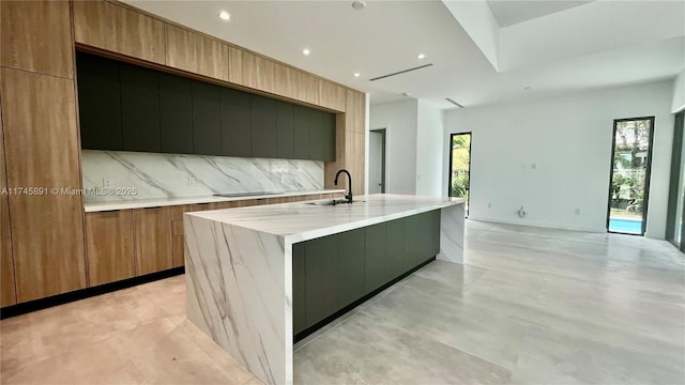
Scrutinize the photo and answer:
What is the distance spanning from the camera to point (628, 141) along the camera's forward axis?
5410 mm

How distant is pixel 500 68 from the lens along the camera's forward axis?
163 inches

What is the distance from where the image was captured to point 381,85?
16.5ft

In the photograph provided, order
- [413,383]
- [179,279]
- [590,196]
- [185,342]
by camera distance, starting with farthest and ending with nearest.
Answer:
[590,196]
[179,279]
[185,342]
[413,383]

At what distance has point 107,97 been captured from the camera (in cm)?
280

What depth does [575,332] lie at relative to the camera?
81.2 inches

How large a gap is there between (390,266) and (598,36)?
12.0 feet

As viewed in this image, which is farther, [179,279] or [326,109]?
[326,109]

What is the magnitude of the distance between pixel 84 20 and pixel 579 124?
7.73 meters

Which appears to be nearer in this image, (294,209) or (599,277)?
(294,209)

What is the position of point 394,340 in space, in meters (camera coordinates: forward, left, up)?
(1.94, -0.35, -1.00)

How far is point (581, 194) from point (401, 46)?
16.7ft

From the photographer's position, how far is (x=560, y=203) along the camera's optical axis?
602 centimetres

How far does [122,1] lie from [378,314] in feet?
11.6

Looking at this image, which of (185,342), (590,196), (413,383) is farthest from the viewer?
(590,196)

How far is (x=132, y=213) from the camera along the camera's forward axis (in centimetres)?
278

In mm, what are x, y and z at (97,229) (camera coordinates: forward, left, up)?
(2598, 2215, -334)

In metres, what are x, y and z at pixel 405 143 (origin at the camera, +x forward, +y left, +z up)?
(6.43, -1.40, 1.09)

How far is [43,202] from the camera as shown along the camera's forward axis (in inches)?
91.7

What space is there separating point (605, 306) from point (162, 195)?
469 cm

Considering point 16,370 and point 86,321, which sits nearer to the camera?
point 16,370

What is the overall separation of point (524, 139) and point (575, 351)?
5.67m

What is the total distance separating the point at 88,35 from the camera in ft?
8.14
